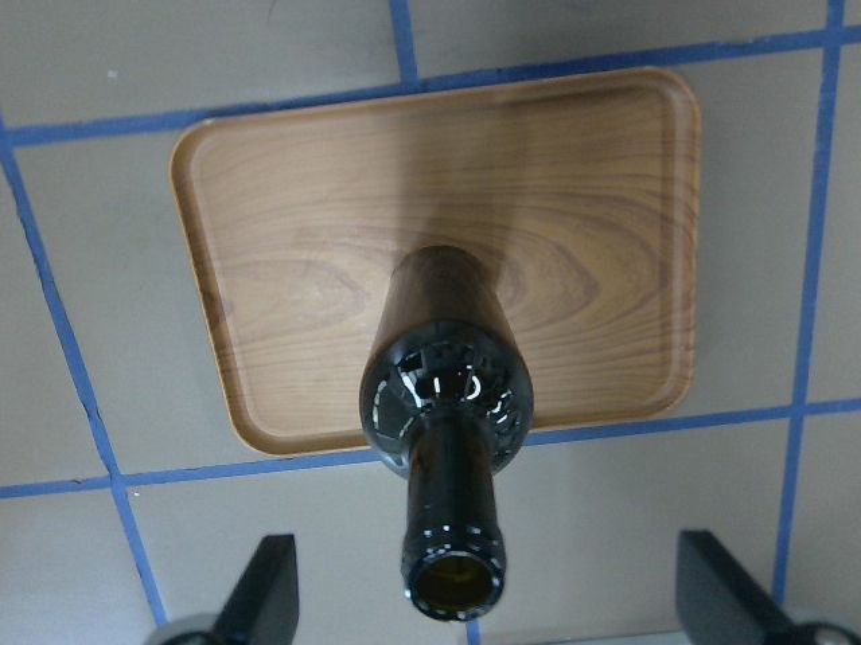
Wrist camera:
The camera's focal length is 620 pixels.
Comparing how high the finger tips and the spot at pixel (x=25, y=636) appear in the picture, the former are higher.
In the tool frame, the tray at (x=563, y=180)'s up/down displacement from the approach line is 12.1 cm up.
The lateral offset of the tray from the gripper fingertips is 6.5 cm to the right.
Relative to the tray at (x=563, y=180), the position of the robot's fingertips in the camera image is lower.
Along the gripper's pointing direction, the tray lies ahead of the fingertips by 22.9 cm.
